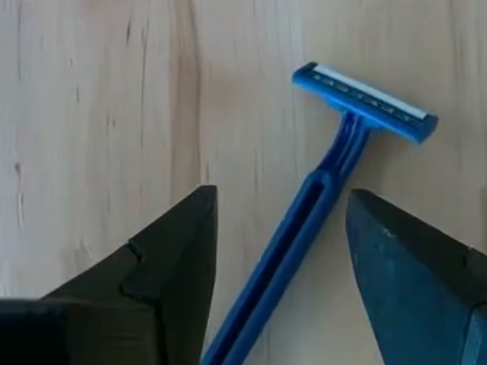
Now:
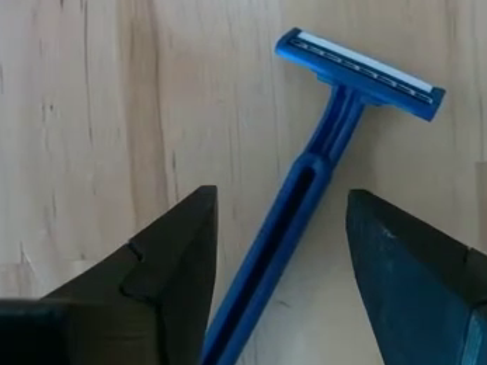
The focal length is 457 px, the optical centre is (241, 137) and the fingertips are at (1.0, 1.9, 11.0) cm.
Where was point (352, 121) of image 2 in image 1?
[360, 143]
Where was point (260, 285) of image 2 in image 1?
[268, 288]
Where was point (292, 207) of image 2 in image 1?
[302, 215]
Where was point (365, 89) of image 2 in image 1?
[368, 115]
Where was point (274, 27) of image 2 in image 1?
[297, 60]
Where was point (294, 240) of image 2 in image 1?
[303, 246]
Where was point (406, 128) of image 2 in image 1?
[412, 152]
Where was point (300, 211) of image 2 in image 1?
[309, 219]
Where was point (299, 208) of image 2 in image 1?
[308, 217]
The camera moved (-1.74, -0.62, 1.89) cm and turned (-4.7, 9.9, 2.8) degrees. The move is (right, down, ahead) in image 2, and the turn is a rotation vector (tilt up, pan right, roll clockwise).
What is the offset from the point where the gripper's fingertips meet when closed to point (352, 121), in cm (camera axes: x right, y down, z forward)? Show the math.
In image 1: (360, 143)
Lens distortion: small
Without the rotation = (360, 143) rotated by (4.7, -9.9, -2.8) degrees = (278, 102)
Disparity in x = 278 - 352 = -74 px
Pixels from centre = 278 - 241 = 37 px
Depth = (focal length * move right - pixels from centre * move ahead) / disparity = (457 * (-1.74) - 37 * 1.89) / (-74) = (-795.18 - 69.93) / (-74) = -865.11 / (-74) = 11.7 cm
Right of the camera = (x - centre x) * depth / focal length = (352 - 241) * 11.7 / 457 = 2.8 cm
Down from the camera = (y - centre y) * depth / focal length = (121 - 137) * 11.7 / 457 = -0.4 cm
Offset = (right, down, depth) - fingertips = (2.8, -0.4, 11.7) - (1.0, 1.9, 11.0) = (1.8, -2.3, 0.7) cm
Between the fingers? no
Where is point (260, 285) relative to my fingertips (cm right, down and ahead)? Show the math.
In image 1: (268, 288)
Lens distortion: small
Without the rotation = (268, 288) rotated by (4.7, -9.9, -2.8) degrees = (195, 248)
Disparity in x = 195 - 260 = -65 px
Pixels from centre = 195 - 241 = -46 px
Depth = (focal length * move right - pixels from centre * move ahead) / disparity = (457 * (-1.74) - (-46) * 1.89) / (-65) = (-795.18 - (-86.94)) / (-65) = -708.24 / (-65) = 10.9 cm
Right of the camera = (x - centre x) * depth / focal length = (260 - 241) * 10.9 / 457 = 0.5 cm
Down from the camera = (y - centre y) * depth / focal length = (285 - 137) * 10.9 / 457 = 3.5 cm
Offset = (right, down, depth) - fingertips = (0.5, 3.5, 10.9) - (1.0, 1.9, 11.0) = (-0.5, 1.6, -0.1) cm
Between the fingers? maybe
